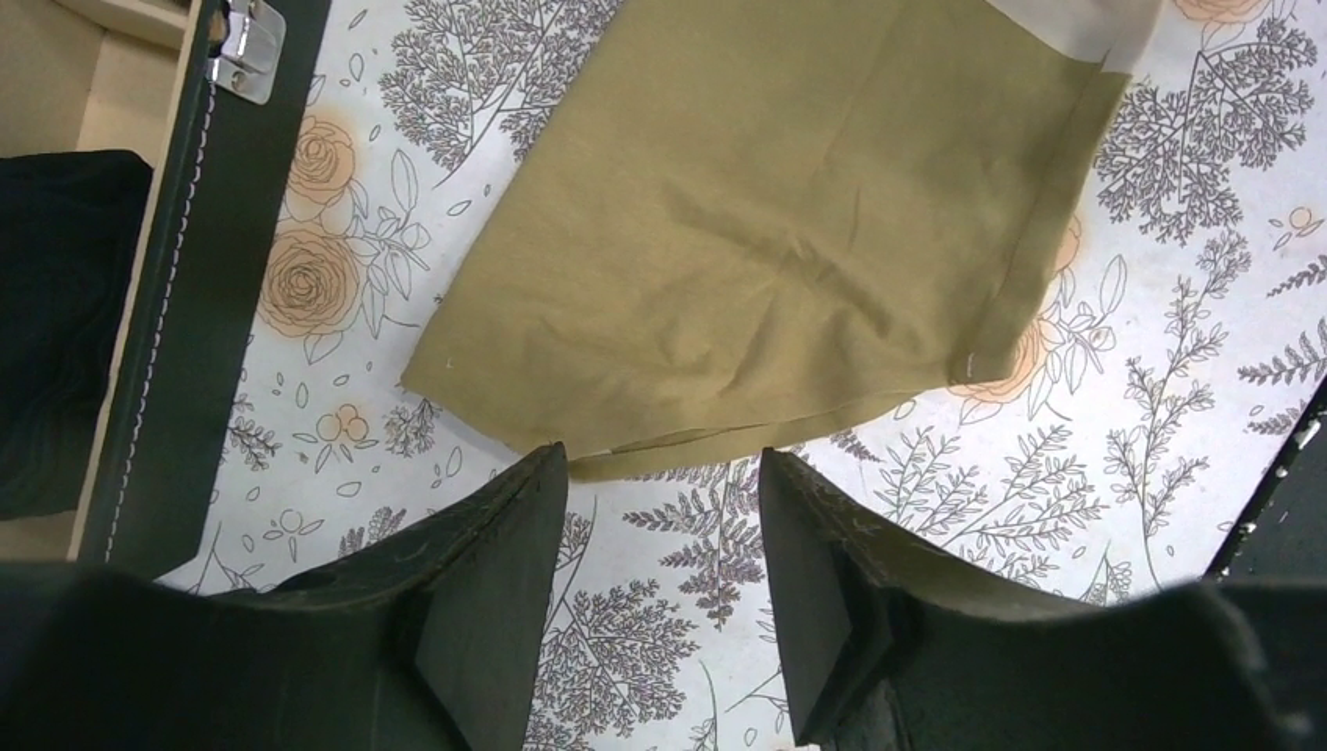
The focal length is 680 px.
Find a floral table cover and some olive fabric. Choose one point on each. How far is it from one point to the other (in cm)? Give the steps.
Floral table cover: pixel (1075, 470), depth ≈ 23.9 cm
Olive fabric: pixel (762, 257), depth ≈ 22.7 cm
Gap across the image ≈ 13.6 cm
Depth gap = 23.9 - 22.7 = 1.2 cm
Distance = sqrt(gap across the image^2 + depth gap^2) = sqrt(13.6^2 + 1.2^2) = 13.7 cm
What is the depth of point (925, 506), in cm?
23.9
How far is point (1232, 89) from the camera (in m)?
0.226
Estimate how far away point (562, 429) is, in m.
0.234
